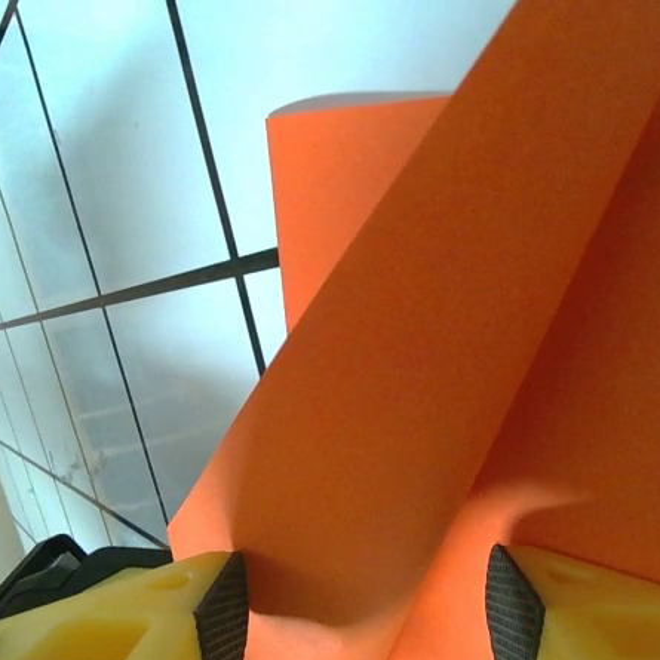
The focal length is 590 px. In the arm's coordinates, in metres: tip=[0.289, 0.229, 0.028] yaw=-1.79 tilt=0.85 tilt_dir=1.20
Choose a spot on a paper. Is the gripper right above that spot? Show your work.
Paper: pixel (475, 297)
Going straight down, the gripper lands at: (368, 578)
Gap right in the picture ≈ 0.016 m
Gap up in the picture ≈ 0.048 m
Picture right, in the arm's axes = (cos(yaw), sin(yaw)) = (cos(-1.79), sin(-1.79)) = (-0.217, -0.976)
Picture up, in the arm's axes = (-sin(yaw), cos(yaw)) = (0.976, -0.217)
Move = gap right × picture right + gap up × picture up = 0.016 × (-0.217, -0.976) + 0.048 × (0.976, -0.217) = (0.043, -0.026) m
New position = tip + move = (0.289, 0.229) + (0.043, -0.026) = (0.332, 0.203) m
Length of the move = √(0.043² + (-0.026)²) = 0.050 m
Lined up (within 0.02 m)? 0.050 ≥ 0.02, so no
